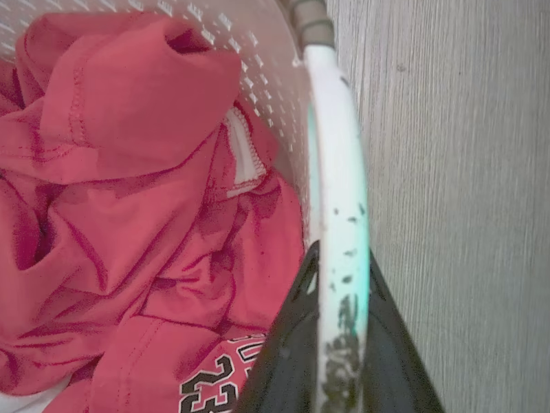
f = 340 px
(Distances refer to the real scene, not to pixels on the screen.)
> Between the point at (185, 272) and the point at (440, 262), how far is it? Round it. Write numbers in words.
sixteen centimetres
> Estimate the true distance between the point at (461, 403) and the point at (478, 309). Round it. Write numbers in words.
six centimetres
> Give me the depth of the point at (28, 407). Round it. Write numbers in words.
twenty-one centimetres
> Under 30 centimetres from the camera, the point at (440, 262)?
yes
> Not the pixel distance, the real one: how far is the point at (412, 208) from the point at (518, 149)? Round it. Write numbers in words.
eight centimetres
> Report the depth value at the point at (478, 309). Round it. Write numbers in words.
twenty-one centimetres
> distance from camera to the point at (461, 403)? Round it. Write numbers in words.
twenty-one centimetres
